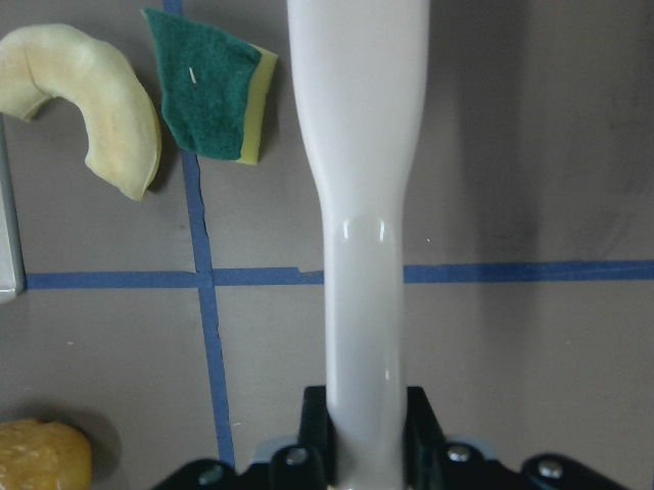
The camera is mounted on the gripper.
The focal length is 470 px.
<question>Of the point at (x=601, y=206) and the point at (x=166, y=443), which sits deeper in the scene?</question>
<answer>The point at (x=166, y=443) is the more distant one.</answer>
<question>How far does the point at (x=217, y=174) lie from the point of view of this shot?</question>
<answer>The camera is 257 mm from the point at (x=217, y=174).</answer>
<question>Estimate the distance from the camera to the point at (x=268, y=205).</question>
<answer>It's about 255 mm away.</answer>
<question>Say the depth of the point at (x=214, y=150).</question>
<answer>Close to 226 mm.</answer>
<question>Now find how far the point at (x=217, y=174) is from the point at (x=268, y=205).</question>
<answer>It's about 33 mm.</answer>
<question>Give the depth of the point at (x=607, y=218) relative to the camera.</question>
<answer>Depth: 227 mm.</answer>
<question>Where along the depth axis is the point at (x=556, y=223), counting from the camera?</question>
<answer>It's roughly 231 mm from the lens.</answer>
